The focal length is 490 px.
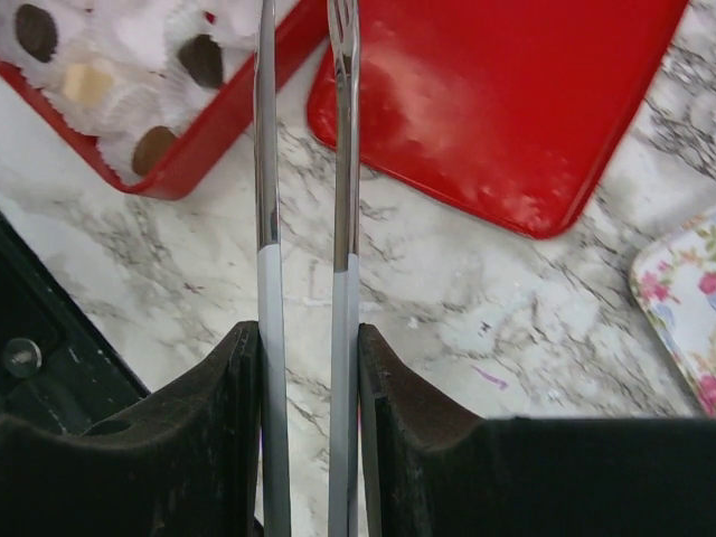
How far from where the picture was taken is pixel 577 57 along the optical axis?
303mm

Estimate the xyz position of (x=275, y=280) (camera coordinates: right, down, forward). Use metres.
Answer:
(-0.022, 0.003, 0.125)

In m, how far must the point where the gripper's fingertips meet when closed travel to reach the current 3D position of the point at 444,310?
0.188

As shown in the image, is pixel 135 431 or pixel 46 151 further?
pixel 46 151

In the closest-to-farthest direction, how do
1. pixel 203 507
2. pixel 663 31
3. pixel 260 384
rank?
pixel 203 507 → pixel 260 384 → pixel 663 31

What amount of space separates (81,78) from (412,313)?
0.878ft

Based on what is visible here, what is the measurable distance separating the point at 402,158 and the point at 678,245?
17.7 cm

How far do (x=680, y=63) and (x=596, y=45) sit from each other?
5.2 cm

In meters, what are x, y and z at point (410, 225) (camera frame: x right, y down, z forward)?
(0.033, -0.028, 0.321)

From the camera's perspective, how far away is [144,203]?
0.332 m

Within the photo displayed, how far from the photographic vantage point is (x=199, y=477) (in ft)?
0.209

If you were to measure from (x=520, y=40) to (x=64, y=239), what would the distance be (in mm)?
337

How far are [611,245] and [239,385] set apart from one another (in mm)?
287

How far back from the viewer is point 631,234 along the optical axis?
0.312 metres

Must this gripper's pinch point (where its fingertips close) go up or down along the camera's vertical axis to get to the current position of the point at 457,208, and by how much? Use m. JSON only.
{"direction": "up", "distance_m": 0.058}

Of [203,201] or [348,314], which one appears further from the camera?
[203,201]

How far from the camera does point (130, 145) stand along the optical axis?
1.035 feet

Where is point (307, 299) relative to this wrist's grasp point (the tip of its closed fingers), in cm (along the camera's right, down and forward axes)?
(-2.0, 0.1, 18.0)

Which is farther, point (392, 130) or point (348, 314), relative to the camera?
point (392, 130)

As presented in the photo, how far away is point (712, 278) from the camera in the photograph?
12.08 inches

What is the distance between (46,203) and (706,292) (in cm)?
44.5

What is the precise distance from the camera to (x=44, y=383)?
0.343 metres

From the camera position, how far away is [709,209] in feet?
1.004

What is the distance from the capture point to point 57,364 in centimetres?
34.2

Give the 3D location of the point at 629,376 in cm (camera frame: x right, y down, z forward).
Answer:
(17.2, 6.9, 31.7)

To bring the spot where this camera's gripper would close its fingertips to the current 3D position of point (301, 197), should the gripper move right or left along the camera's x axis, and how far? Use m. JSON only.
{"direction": "left", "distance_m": 0.024}

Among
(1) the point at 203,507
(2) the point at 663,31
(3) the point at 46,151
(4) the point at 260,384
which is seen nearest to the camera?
(1) the point at 203,507
